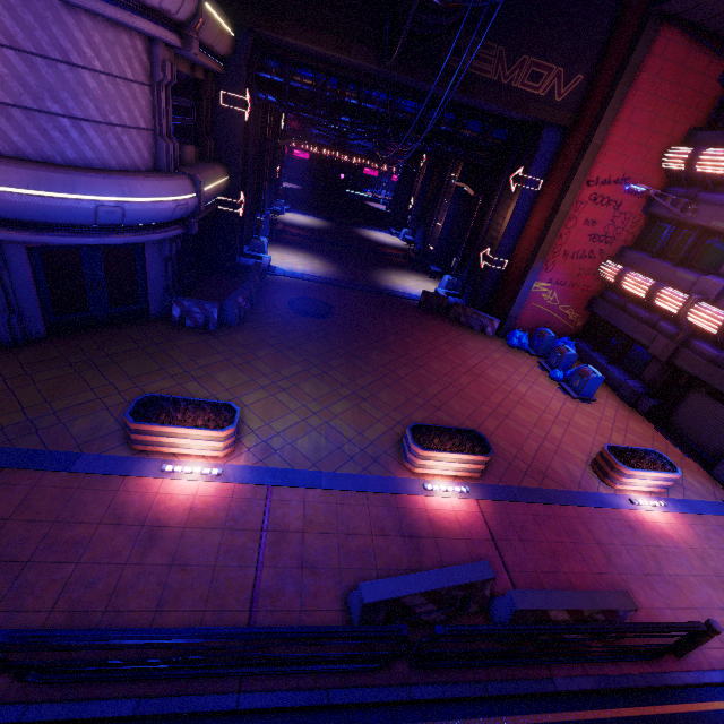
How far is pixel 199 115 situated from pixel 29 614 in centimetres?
1572

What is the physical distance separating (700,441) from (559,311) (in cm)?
783

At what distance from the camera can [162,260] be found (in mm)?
11805

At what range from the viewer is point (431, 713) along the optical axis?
5.41 meters

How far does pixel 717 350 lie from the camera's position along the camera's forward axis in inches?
504

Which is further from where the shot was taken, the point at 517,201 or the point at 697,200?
the point at 517,201

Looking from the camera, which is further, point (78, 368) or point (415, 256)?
point (415, 256)

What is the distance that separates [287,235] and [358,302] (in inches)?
437

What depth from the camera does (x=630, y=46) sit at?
12.9 meters

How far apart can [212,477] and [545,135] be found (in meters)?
18.6

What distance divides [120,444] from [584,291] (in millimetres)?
19687

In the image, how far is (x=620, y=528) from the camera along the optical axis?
30.2 ft

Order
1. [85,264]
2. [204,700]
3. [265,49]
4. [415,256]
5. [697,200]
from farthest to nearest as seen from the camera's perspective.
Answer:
[415,256] > [265,49] > [697,200] > [85,264] > [204,700]

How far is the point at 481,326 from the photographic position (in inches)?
722

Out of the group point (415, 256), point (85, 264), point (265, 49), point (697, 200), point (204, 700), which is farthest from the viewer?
point (415, 256)

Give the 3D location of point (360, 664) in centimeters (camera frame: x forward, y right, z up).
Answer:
(548, -3, -458)

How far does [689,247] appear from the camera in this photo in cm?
1455

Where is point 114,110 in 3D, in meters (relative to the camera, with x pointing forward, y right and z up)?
(8.75, -5.97, 6.08)

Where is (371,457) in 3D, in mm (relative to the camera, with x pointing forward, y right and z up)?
(9312, 247, -2459)

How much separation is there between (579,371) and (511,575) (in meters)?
10.3

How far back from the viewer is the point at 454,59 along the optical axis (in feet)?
45.7

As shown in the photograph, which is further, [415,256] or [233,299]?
[415,256]

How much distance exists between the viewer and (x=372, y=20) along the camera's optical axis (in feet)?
43.1
